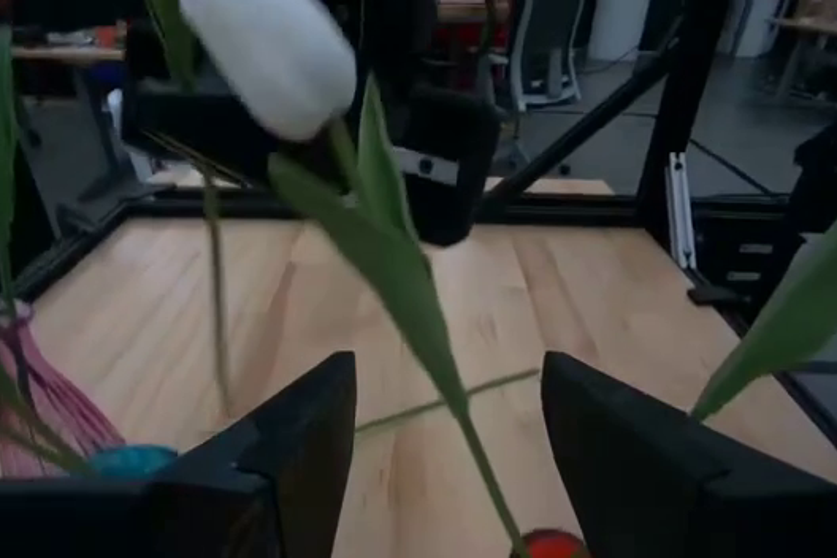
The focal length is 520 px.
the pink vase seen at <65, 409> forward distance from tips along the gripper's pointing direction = 17.0 centimeters.
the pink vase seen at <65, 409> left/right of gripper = Left.
